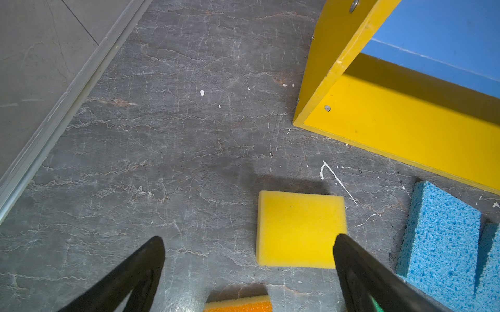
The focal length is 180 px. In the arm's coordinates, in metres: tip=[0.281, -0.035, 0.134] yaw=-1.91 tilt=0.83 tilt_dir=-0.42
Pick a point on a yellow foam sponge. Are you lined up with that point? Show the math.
Yellow foam sponge: pixel (297, 229)
Going straight down, the gripper lands at: (238, 233)
Gap right in the picture: about 0.063 m
Gap up in the picture: about 0.004 m
Picture right, in the arm's axes = (cos(yaw), sin(yaw)) = (cos(-1.91), sin(-1.91)) = (-0.333, -0.943)
Picture up, in the arm's axes = (-sin(yaw), cos(yaw)) = (0.943, -0.333)
Move = gap right * picture right + gap up * picture up = 0.063 * (-0.333, -0.943) + 0.004 * (0.943, -0.333) = (-0.017, -0.061) m
Goal = tip + move = (0.281, -0.035) + (-0.017, -0.061) = (0.264, -0.096) m
Distance to move = sqrt((-0.017)^2 + (-0.061)^2) = 0.063 m
Lined up (within 0.02 m)? 0.063 >= 0.02, so no
